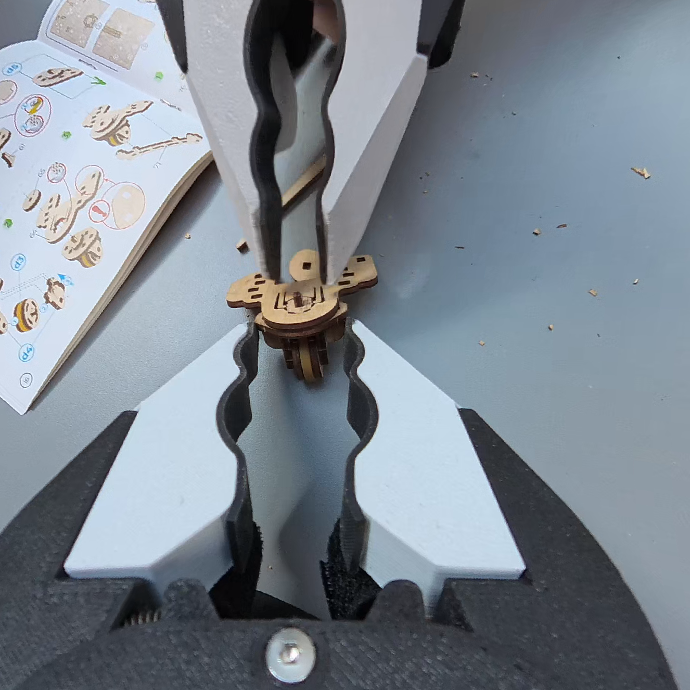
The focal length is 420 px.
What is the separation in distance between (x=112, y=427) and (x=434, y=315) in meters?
0.12

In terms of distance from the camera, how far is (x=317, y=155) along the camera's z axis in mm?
189

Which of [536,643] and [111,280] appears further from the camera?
[111,280]

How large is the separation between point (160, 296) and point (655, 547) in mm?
198

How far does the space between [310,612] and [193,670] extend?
105 millimetres

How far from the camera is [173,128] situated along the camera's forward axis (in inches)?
7.42

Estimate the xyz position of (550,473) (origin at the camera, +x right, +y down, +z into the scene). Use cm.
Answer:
(6.8, 4.4, 14.7)

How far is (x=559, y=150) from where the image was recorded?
18.2cm

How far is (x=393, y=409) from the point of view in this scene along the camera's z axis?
95mm

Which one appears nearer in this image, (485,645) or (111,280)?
(485,645)

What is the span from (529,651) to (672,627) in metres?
0.12

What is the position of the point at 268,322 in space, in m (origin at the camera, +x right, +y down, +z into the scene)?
(-0.026, -0.007, 0.137)

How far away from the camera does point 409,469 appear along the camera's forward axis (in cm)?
8.0

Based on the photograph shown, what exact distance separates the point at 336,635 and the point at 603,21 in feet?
0.83

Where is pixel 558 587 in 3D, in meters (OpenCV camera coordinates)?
(0.030, 0.035, 0.063)

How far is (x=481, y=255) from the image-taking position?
0.561 feet

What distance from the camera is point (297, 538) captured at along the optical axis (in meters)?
0.14

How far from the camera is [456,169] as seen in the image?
18.3cm

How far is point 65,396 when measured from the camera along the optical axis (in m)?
0.16

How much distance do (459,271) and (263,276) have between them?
0.253 ft
